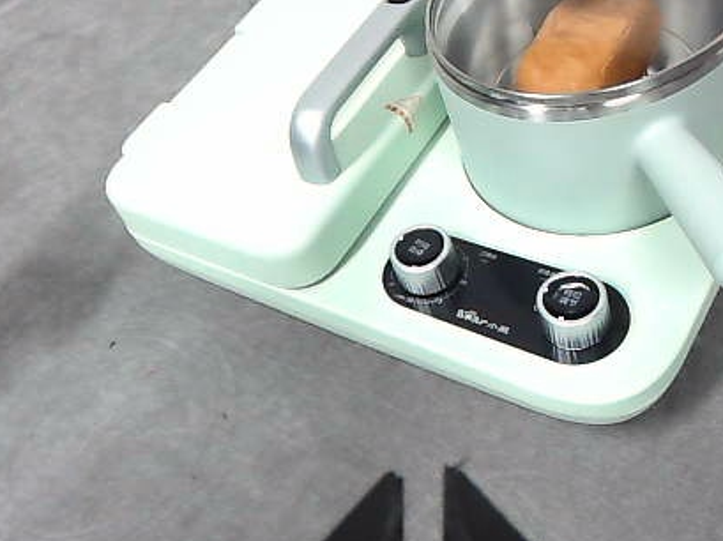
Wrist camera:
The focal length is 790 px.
Euclidean distance the small steamer at column 593, row 152 to the spot at column 167, row 492 (meters) ... 0.293
estimated depth of the spot at column 9, row 223 (meters) ... 0.648
camera proximity the spot at column 121, row 285 vs the spot at column 600, row 195 ... spot at column 600, row 195
range to the orange-brown potato at column 589, row 38 (meters) ... 0.375
lens-to-small steamer at column 593, row 152 distance (meters) ... 0.361
